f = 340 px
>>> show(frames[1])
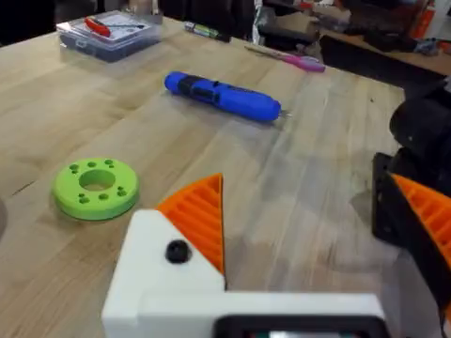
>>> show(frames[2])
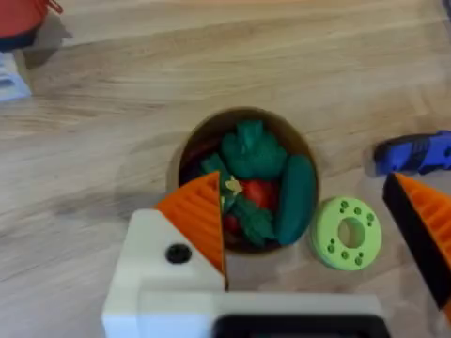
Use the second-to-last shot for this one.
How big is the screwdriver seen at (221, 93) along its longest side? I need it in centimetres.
21.0
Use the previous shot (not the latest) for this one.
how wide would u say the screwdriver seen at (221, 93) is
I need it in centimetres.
4.4
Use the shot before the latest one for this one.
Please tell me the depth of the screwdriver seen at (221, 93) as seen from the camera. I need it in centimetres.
57.7
